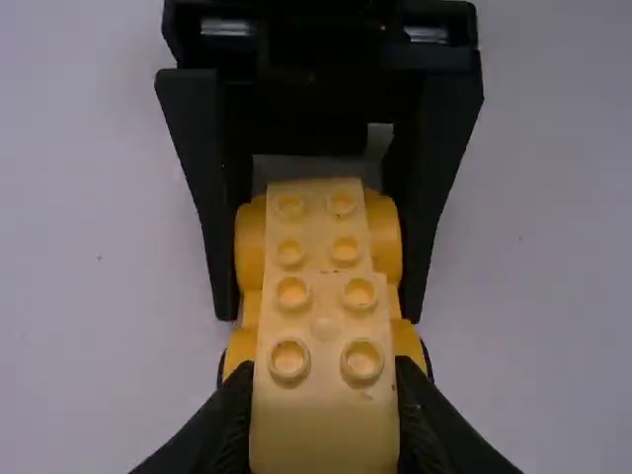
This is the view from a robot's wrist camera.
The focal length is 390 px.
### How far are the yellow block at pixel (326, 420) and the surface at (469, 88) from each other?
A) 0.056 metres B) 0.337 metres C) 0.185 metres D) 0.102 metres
D

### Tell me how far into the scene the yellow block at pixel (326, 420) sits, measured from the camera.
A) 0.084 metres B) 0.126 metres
A

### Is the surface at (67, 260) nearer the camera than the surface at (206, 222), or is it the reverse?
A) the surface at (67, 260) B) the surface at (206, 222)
B

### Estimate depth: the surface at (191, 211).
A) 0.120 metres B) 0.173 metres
B

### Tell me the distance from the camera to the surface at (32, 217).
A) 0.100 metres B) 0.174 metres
B

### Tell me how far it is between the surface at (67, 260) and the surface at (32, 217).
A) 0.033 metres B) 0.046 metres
A

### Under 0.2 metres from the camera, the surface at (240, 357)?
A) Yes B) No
A

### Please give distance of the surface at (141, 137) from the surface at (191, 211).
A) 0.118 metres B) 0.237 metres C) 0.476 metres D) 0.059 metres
D

